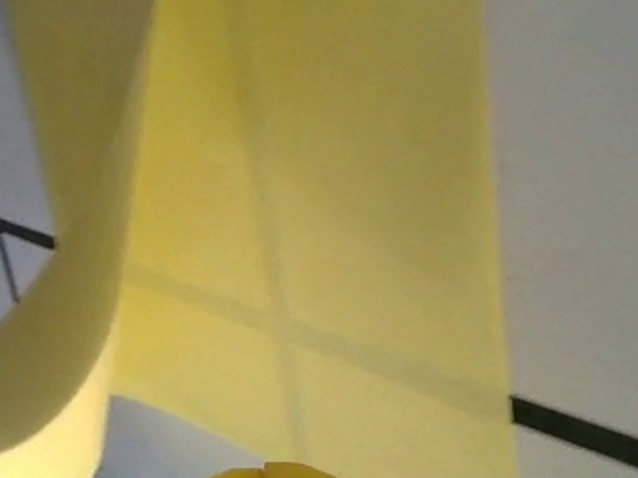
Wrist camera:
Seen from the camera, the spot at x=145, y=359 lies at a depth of 6.1 inches.
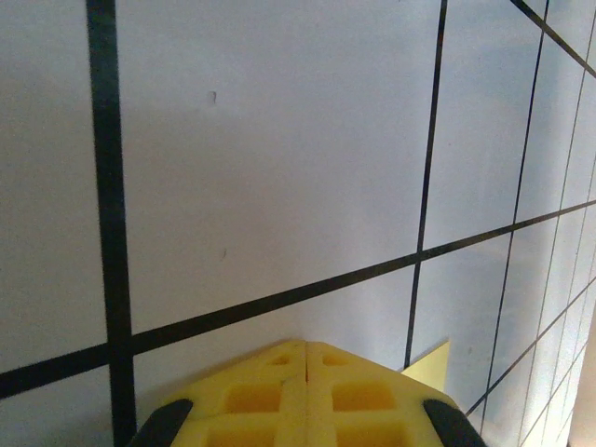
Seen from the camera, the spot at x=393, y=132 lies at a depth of 4.2 inches.
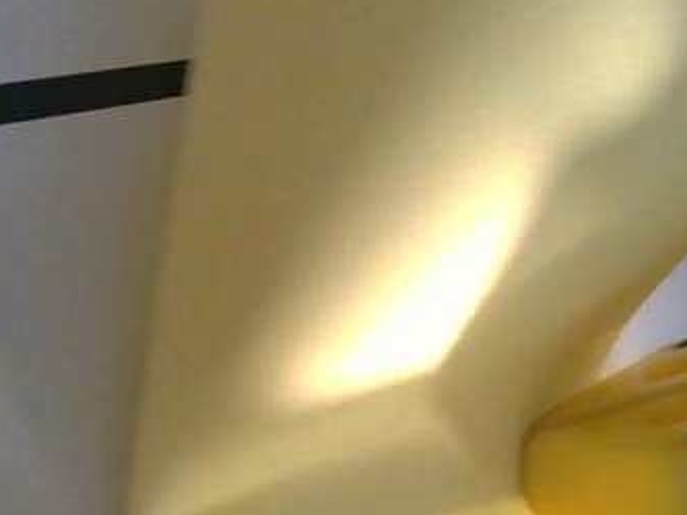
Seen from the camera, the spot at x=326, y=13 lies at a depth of 4.2 inches.
